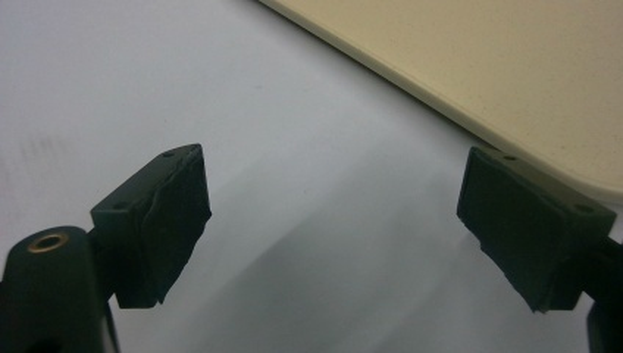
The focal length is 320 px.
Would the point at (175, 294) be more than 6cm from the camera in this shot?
Yep
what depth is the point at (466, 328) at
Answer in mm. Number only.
99
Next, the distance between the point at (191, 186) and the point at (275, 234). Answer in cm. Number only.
4.5
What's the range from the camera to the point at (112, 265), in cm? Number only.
6.8
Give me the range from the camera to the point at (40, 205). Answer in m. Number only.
0.150
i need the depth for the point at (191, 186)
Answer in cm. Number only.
9.0
